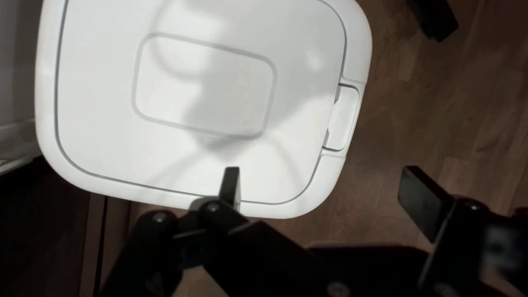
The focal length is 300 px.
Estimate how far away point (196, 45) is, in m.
0.349
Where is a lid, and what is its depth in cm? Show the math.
Location: (202, 164)
Opposite edges: (35, 109), (359, 109)
Size in pixels = 359 - 35 = 324 px
Real size: about 39.0 cm
Distance = focal length * real size / size in pixels = 300 * 39.0 / 324 = 36.1 cm
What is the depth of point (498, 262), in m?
0.113
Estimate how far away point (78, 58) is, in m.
0.337
